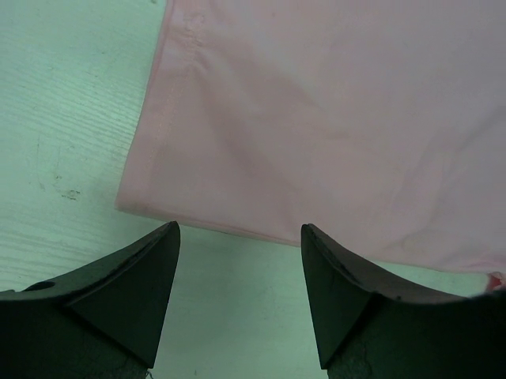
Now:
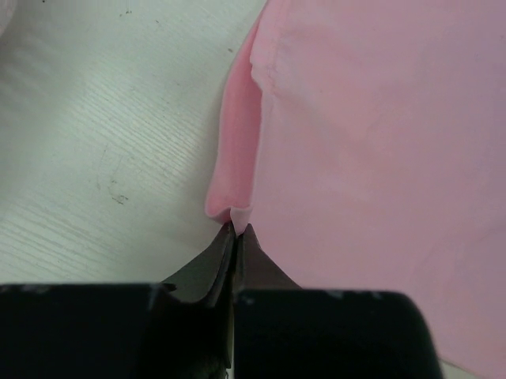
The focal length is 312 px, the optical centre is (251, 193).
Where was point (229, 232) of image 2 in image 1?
on the gripper
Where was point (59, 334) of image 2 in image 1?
on the gripper
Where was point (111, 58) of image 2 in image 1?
[13, 35]
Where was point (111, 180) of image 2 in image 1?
[55, 176]
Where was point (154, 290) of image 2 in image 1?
on the gripper
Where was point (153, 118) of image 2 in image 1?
[84, 96]
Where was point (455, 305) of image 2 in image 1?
[448, 225]
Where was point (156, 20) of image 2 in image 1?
out of view
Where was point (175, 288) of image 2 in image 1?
on the gripper
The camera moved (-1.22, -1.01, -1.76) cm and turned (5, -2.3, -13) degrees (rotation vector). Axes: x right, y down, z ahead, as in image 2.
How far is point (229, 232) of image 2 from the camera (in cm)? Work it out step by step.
Match in image 1: it moves with the camera, so can't triangulate
Depth by eye ≈ 12.7 cm
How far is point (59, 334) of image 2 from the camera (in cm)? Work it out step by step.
Match in image 1: it moves with the camera, so can't triangulate
Depth by eye ≈ 3.0 cm
